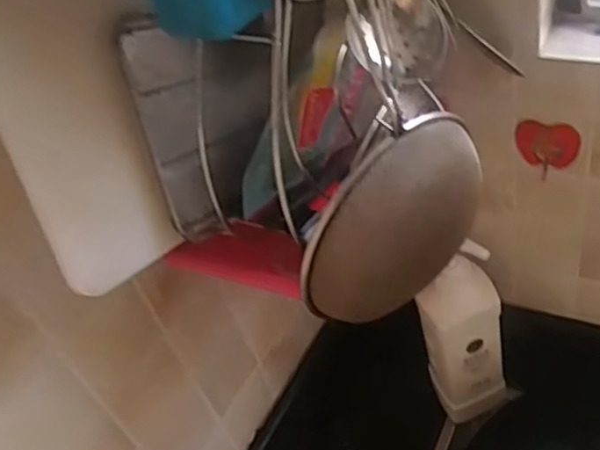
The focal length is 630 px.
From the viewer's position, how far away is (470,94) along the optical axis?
23.33 inches

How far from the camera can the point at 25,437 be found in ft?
1.55

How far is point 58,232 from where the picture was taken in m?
0.37

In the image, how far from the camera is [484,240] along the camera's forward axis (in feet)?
2.36

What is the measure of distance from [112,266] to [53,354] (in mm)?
120

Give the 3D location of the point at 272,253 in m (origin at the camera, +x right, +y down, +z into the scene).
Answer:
(-0.016, 0.022, 0.494)

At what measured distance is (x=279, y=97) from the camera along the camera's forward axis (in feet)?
1.23

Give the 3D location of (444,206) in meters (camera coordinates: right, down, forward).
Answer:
(0.106, -0.013, 0.447)

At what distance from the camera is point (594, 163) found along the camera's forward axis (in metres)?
0.58

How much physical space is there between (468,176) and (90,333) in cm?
30.1

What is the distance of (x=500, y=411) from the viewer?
29.81 inches

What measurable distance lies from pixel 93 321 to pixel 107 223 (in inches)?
5.26

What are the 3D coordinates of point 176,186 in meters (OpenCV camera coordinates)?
(-0.074, -0.025, 0.430)

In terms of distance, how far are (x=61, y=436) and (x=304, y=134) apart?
0.916 feet

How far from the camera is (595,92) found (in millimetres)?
536

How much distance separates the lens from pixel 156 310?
553mm
